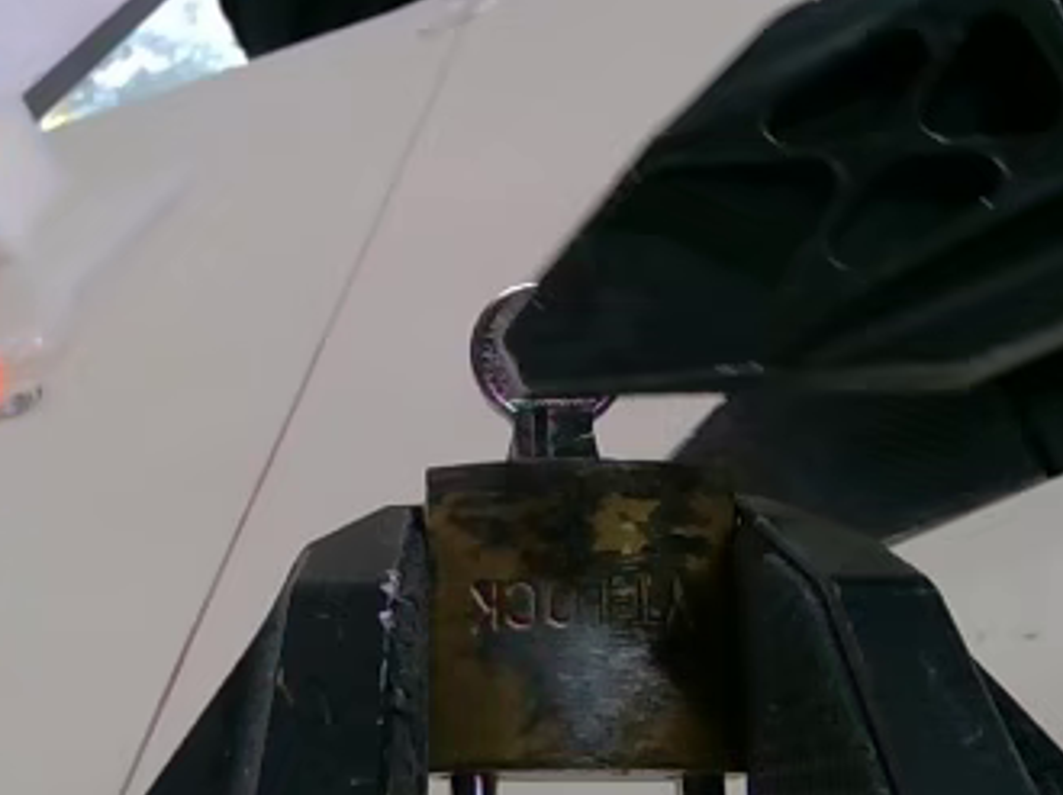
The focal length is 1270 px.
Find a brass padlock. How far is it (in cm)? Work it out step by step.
Pixel: (578, 568)
Edges: (582, 460), (586, 769)
Span in pixels = sqrt((586 - 582)**2 + (769 - 460)**2) = 309 px
True span ~ 2.2 cm
Distance = focal length * true span / span in pixels = 1270 * 2.2 / 309 = 9.0 cm
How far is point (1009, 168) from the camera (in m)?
0.07
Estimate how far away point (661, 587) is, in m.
0.09
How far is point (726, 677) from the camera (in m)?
0.09
